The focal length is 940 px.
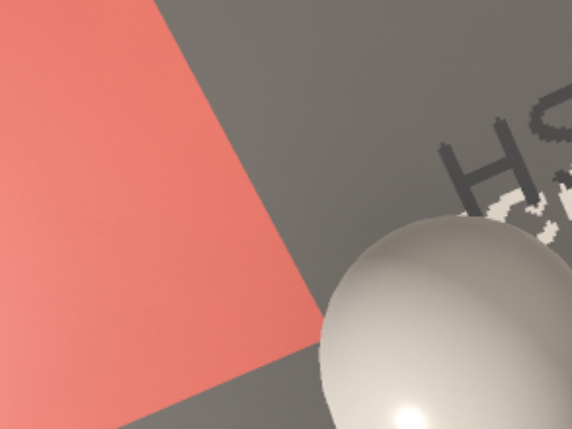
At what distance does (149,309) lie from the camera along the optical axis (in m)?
0.124

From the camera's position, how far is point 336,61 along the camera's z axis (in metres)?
0.112

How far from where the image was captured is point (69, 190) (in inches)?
4.69

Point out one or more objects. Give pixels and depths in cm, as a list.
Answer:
- bulb (448, 394): 9.2 cm

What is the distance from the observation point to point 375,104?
0.113 m

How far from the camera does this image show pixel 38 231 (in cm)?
12.1

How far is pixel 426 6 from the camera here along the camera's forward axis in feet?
0.357
